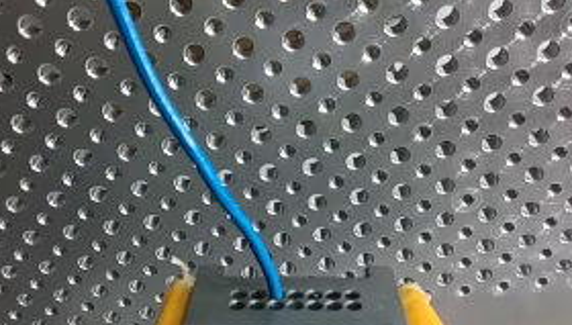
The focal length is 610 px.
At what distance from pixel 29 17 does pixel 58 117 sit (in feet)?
0.140

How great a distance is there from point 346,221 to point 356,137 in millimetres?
47

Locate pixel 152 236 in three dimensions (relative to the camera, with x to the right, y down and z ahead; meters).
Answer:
(-0.066, 0.036, 0.300)

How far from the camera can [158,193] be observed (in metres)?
0.287

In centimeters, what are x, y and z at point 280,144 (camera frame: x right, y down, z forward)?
(-0.2, -0.8, 27.3)

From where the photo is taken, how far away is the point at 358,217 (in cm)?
29.6

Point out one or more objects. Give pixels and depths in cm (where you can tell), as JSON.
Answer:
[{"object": "blue cable", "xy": [182, 137]}, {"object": "perforated table", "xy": [517, 103], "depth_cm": 26.4}, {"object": "connector", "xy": [297, 307]}]

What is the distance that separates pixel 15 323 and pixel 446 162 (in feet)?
0.800

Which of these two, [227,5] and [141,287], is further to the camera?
[141,287]

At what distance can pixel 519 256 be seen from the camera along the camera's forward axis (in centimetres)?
30.9

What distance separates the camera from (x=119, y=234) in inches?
11.79

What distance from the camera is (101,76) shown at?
0.840 ft

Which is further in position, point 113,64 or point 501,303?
point 501,303

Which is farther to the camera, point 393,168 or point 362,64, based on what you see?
point 393,168

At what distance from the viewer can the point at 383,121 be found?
26.7 centimetres

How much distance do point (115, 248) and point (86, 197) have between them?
32 millimetres

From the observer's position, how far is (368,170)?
11.06 inches

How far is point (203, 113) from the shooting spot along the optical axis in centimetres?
26.5
